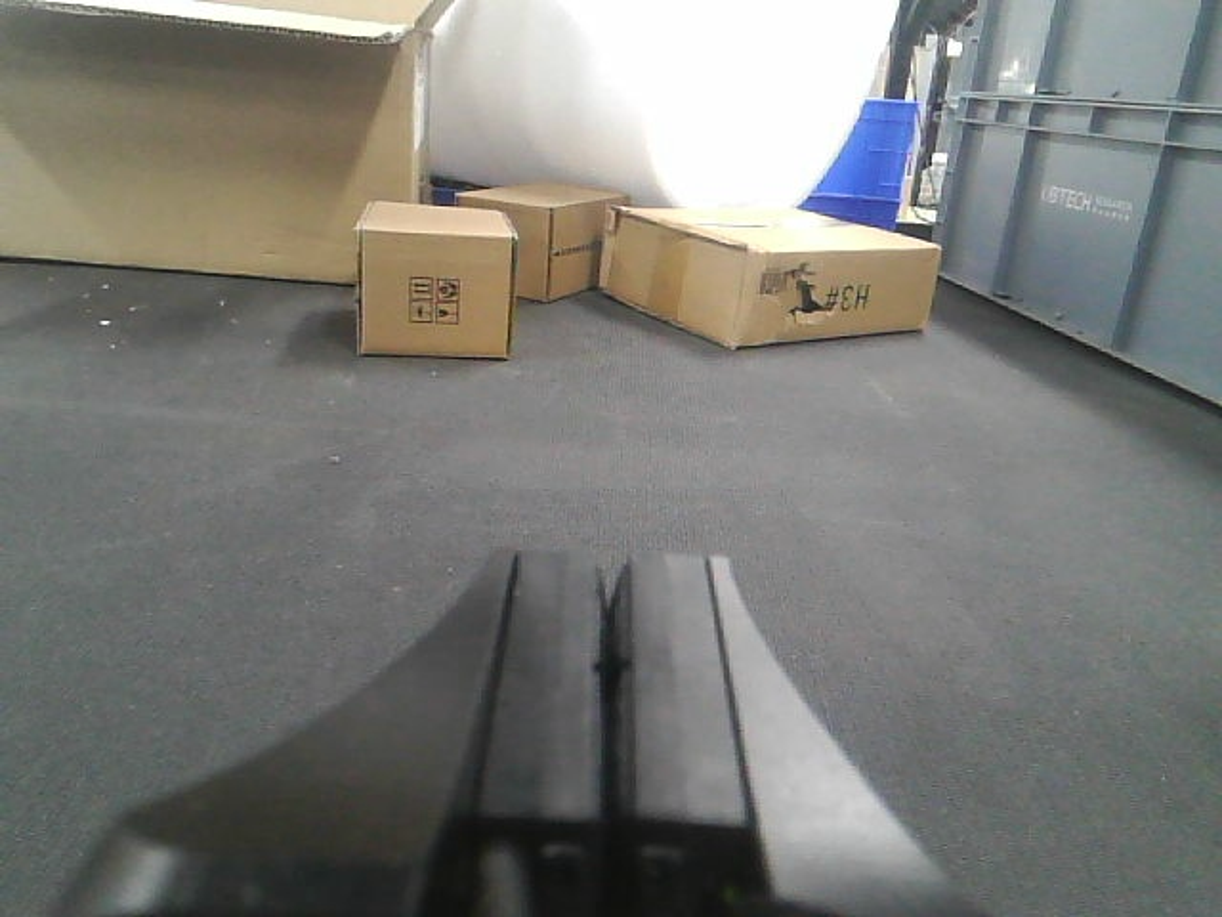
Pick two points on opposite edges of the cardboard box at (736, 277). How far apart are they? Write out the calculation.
Physical span ≈ 32.6 cm
Endpoints: (600, 277), (934, 277)
Apparent span = 934 - 600 = 334 px
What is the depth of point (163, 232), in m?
0.89
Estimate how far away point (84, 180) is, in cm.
86.8
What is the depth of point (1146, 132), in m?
0.83
